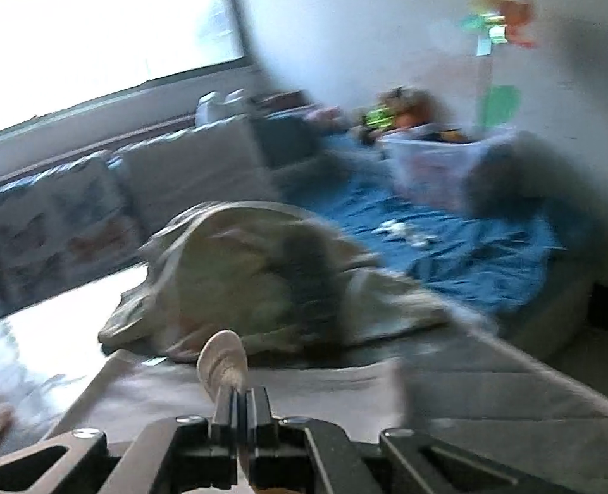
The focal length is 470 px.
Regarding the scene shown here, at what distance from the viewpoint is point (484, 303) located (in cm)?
99.2

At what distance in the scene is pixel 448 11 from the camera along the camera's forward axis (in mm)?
1532

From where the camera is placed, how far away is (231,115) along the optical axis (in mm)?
2115

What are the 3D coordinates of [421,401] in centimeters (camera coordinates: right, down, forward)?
(8.8, 10.9, 32.1)

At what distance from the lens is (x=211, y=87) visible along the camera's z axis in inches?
109.39

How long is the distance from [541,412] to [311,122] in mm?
2109

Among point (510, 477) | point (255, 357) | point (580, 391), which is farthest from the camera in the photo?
point (255, 357)

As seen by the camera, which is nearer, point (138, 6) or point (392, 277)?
point (392, 277)

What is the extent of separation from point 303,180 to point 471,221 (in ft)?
3.179

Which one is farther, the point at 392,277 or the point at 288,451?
the point at 392,277

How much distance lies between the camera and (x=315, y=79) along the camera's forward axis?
2.428 metres

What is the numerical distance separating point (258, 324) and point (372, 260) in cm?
15.6

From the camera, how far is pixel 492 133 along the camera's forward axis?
4.738 feet

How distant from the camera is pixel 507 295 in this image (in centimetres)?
100.4

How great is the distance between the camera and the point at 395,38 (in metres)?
1.821

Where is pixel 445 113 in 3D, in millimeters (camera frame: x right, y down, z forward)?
(563, -526, 1746)

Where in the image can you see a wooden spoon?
(222, 356)

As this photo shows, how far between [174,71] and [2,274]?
1.735 metres

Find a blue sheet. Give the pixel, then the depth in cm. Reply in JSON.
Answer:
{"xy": [461, 239], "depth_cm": 129.4}
